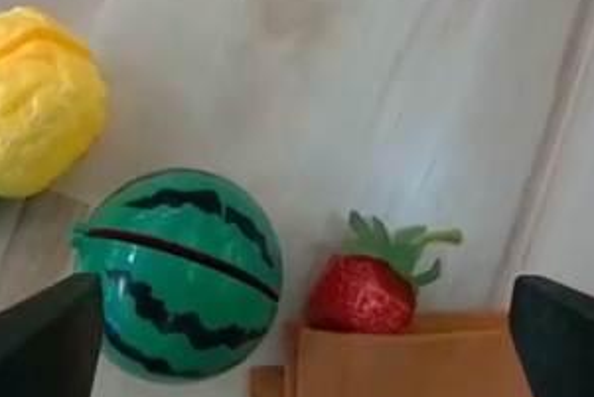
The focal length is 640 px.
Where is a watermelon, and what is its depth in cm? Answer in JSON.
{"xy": [184, 273], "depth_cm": 16.9}
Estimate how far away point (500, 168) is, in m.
0.226
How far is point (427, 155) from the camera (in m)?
0.227
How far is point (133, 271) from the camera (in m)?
0.170
